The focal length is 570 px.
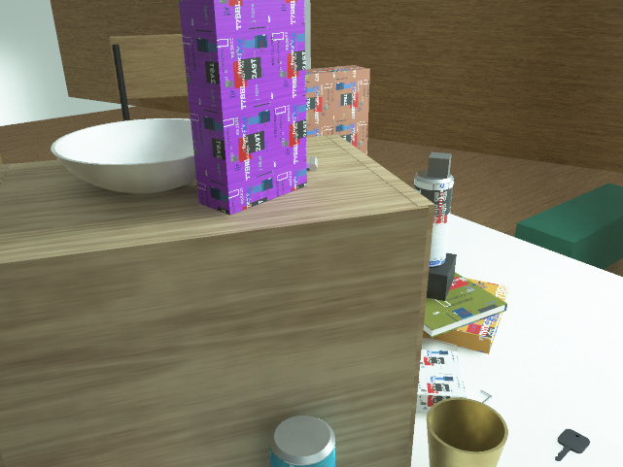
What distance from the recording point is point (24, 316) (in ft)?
1.236

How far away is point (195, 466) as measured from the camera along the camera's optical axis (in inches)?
18.57

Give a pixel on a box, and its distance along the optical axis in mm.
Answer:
[245, 84], 404 mm

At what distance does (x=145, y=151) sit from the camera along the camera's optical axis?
54.2cm

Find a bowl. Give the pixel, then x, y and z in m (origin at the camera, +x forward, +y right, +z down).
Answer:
[131,150], at (0.539, -0.169, -0.079)

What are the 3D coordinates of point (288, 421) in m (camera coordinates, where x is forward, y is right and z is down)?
(0.466, -0.019, 0.155)

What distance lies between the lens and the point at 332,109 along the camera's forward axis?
3.390 ft

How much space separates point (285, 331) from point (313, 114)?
2.111 ft

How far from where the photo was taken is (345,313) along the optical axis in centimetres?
45.5

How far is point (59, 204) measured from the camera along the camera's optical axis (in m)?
0.452

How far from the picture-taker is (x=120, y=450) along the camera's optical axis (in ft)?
1.452

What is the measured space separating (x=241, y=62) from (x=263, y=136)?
58 millimetres

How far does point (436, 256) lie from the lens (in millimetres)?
811

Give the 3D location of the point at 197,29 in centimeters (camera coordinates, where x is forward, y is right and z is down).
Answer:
(38.5, -7.6, -13.6)

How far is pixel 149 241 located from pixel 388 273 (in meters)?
0.185
